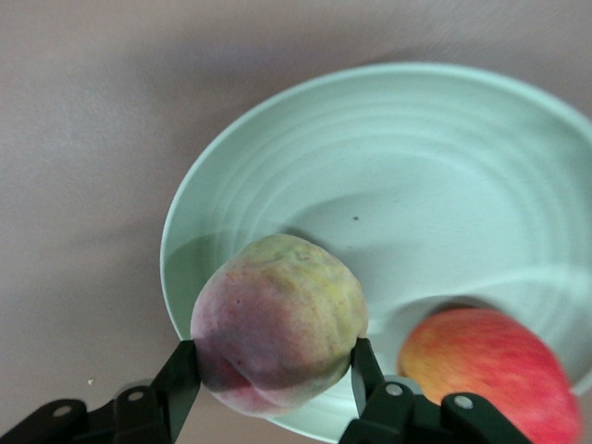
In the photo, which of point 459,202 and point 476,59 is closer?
point 476,59

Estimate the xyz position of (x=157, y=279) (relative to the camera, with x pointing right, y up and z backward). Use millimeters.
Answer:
(-89, -36, -226)

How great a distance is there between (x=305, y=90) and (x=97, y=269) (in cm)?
17.7

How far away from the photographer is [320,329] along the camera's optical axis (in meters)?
0.129

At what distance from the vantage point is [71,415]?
10.1 centimetres

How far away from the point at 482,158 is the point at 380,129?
0.158ft

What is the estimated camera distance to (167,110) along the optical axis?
0.174 meters

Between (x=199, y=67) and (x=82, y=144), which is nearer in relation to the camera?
(x=199, y=67)

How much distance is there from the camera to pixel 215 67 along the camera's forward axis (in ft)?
0.531

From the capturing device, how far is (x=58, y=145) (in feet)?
0.627

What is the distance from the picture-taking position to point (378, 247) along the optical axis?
0.627 ft

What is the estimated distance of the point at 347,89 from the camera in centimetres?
14.8

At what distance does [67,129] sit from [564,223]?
0.824 feet

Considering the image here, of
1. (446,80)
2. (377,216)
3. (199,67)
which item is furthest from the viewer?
(377,216)

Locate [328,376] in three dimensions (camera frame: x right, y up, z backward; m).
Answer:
(0.011, -0.056, -0.131)

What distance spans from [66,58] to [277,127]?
108 millimetres

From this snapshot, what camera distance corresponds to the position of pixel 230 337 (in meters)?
0.129

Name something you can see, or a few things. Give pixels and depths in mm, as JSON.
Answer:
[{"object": "green plate", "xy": [277, 176], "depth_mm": 179}, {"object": "apple", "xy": [499, 370], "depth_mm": 156}, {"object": "peach", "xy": [277, 321], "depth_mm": 127}]
